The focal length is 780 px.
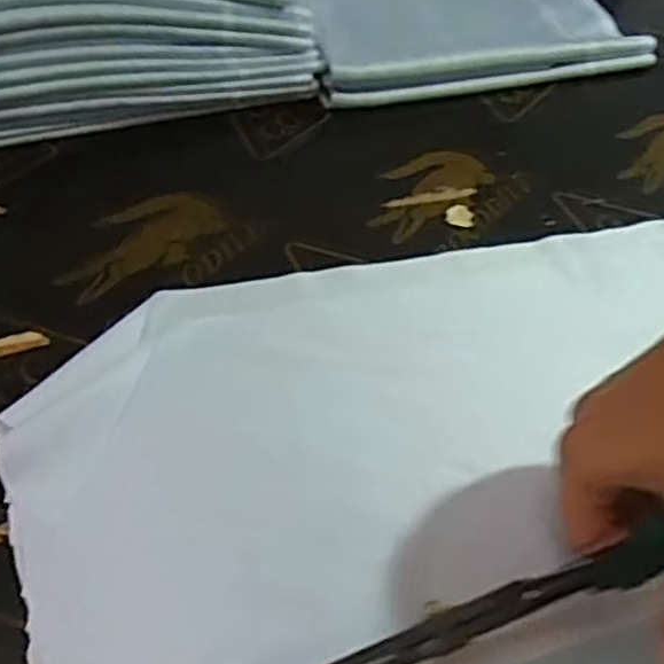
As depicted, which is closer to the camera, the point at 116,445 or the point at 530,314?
the point at 116,445

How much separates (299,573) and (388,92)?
1.185 ft

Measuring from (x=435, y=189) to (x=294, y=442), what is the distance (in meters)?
0.221

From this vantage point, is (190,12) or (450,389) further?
(190,12)

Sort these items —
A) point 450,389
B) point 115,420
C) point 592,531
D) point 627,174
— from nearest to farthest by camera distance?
point 592,531
point 115,420
point 450,389
point 627,174

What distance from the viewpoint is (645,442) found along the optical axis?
0.306 metres

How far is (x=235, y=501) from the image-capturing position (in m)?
0.377

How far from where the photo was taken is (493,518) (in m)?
0.394

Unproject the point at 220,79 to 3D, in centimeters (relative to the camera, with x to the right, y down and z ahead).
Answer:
(-7.7, -17.4, 52.1)

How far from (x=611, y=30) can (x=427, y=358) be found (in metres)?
0.399

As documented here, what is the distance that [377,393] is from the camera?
422 mm

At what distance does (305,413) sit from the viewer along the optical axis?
41.0 cm

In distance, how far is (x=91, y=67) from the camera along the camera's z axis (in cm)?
47.8

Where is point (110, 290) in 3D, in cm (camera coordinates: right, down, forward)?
(-12.7, -2.4, 43.9)

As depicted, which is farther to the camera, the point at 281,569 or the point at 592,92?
the point at 592,92

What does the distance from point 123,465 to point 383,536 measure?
0.422 ft

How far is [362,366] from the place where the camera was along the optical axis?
428 mm

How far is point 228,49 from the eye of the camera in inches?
20.15

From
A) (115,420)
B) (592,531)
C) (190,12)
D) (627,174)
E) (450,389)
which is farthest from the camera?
(627,174)

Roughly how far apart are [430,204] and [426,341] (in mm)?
120

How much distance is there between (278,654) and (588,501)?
14.4cm

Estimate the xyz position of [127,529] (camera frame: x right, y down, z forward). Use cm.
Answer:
(-9.3, 8.9, 35.8)

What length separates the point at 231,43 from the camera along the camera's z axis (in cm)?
50.9
